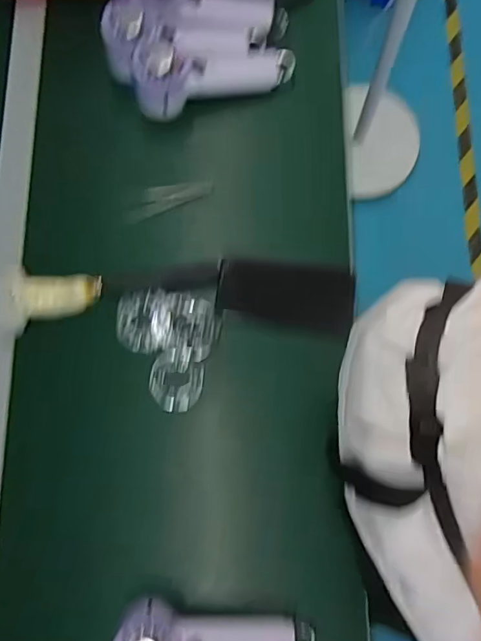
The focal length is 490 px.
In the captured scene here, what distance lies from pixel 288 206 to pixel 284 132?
0.116 metres

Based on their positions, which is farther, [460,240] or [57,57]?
[460,240]

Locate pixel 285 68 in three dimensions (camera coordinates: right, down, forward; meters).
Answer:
(0.057, -0.320, 0.625)

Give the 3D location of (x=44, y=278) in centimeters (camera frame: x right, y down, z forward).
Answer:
(-22.0, -4.8, 55.4)

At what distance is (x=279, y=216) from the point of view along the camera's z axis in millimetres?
801

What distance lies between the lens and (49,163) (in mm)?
734

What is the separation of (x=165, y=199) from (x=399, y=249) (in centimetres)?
102.9

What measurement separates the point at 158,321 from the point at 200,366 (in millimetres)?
71

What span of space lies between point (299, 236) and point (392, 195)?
0.771 m

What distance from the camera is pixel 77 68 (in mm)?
691

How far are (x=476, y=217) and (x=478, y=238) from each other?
60 millimetres

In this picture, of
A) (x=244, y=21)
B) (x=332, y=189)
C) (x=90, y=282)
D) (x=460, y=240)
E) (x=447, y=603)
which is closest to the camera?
(x=447, y=603)

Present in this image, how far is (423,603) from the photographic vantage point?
34.5 cm

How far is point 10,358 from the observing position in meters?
0.629

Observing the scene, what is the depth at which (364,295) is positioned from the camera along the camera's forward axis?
1421mm

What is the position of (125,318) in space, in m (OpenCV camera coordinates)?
(-0.134, -0.003, 0.570)

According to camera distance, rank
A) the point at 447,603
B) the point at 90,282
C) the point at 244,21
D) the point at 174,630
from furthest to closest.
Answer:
the point at 244,21, the point at 90,282, the point at 174,630, the point at 447,603

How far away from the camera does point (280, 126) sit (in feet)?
2.362

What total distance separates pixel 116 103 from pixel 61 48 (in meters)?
0.095

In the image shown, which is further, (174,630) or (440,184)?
(440,184)

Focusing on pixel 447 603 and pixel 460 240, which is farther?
pixel 460 240

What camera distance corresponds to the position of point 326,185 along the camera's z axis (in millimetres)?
769

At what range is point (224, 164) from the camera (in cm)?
75.6
